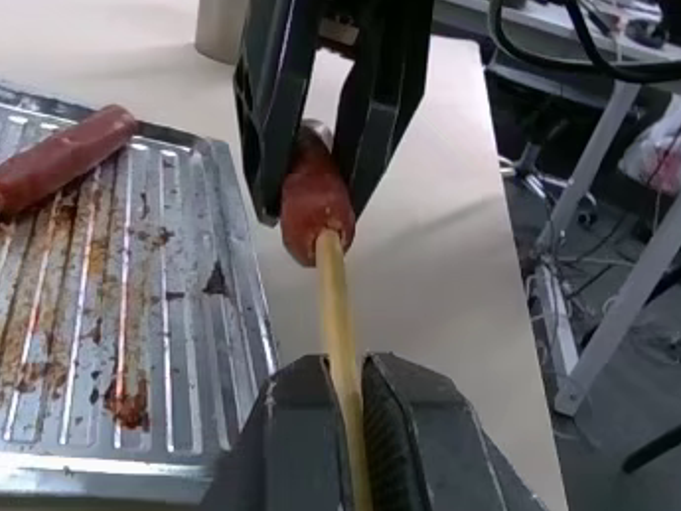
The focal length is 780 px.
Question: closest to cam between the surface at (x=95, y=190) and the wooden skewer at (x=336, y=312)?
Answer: wooden skewer at (x=336, y=312)

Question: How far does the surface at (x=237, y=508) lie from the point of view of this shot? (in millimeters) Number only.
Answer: 66

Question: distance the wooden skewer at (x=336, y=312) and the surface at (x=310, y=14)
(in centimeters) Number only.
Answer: 8.4

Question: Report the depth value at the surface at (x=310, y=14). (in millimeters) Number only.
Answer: 180

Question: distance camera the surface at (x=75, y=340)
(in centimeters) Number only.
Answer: 20.8

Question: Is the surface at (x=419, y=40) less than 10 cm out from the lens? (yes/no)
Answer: no

